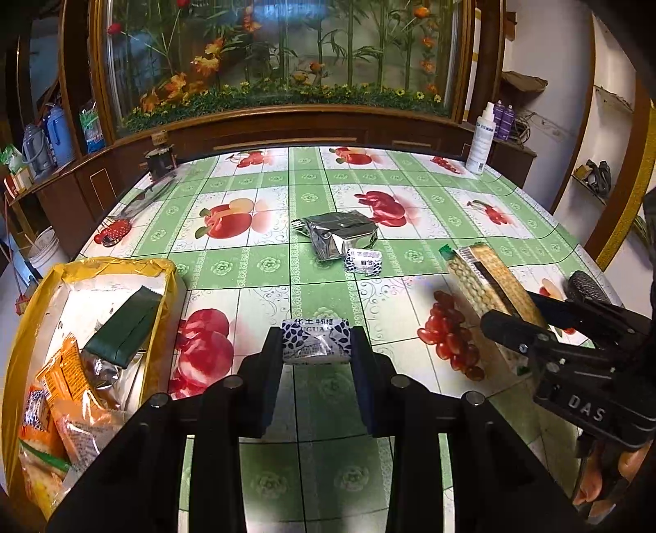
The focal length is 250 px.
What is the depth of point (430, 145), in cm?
112.6
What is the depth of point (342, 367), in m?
0.17
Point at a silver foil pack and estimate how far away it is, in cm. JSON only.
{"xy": [340, 234], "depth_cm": 23.6}
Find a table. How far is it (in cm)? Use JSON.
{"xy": [263, 263], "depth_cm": 24.9}
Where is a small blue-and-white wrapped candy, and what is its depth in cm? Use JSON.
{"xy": [317, 341], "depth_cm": 11.2}
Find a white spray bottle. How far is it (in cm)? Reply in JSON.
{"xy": [482, 140], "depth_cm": 40.1}
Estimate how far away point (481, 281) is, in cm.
13.8
